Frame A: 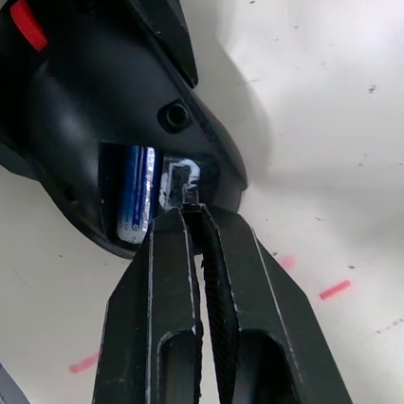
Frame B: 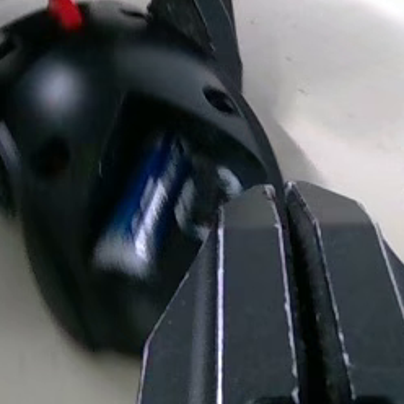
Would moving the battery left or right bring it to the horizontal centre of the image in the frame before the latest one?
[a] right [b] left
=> a
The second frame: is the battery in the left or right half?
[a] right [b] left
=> b
